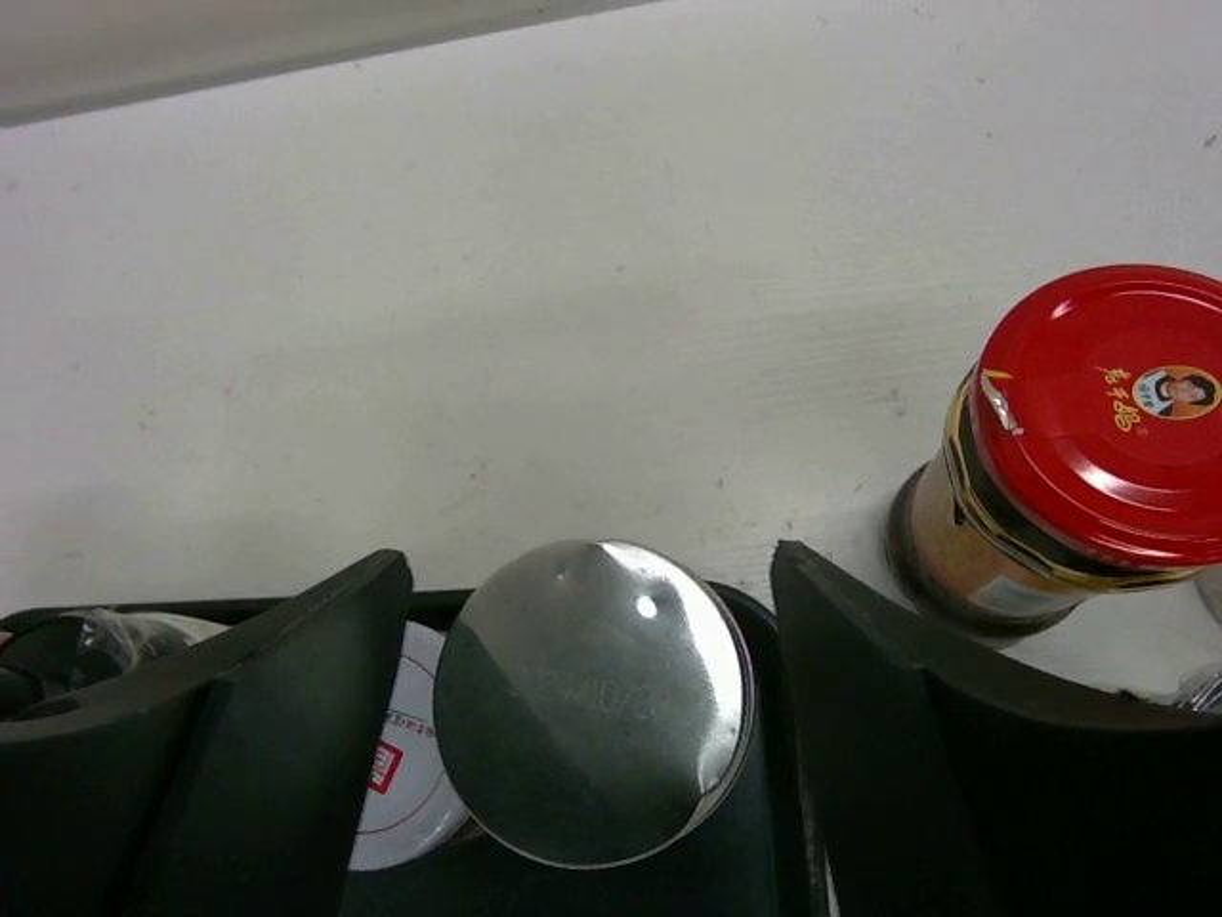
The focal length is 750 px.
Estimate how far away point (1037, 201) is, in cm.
31.7
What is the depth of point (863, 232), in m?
0.33
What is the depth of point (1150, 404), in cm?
14.8
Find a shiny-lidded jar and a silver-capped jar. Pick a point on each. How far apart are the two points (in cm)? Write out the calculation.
Shiny-lidded jar: at (1072, 488), depth ≈ 14.6 cm
Silver-capped jar: at (596, 696), depth ≈ 13.2 cm
Offset in the image plane ≈ 9.9 cm
Depth offset = 14.6 - 13.2 = 1.4 cm
Total distance = √(offset in the image plane² + depth offset²) = √(9.9² + 1.4²) = 10.0 cm
